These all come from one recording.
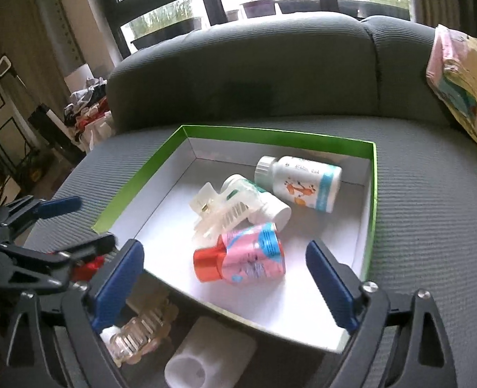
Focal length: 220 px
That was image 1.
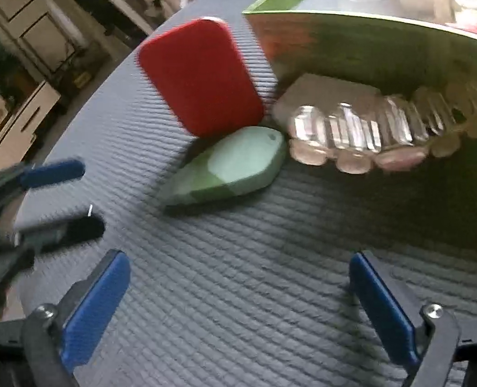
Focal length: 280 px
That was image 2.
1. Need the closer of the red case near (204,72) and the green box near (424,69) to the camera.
the green box
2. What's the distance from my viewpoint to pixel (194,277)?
about 15.5 centimeters
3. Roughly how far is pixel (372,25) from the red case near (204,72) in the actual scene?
about 10.9 centimeters
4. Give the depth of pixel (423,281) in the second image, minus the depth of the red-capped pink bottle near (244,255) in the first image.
-7.0 centimeters
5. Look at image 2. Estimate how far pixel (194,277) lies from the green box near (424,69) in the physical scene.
about 17.1 centimeters
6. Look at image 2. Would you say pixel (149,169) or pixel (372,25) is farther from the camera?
pixel (149,169)
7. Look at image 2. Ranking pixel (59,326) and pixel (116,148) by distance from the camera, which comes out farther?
pixel (116,148)
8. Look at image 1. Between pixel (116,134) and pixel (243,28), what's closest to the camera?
pixel (243,28)
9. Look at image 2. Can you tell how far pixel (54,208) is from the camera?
about 27.7 centimeters
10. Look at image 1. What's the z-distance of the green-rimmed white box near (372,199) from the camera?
about 16.6 centimeters
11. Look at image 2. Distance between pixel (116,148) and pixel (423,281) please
about 28.8 centimeters
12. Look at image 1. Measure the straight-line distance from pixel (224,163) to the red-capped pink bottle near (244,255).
about 19.3 centimeters
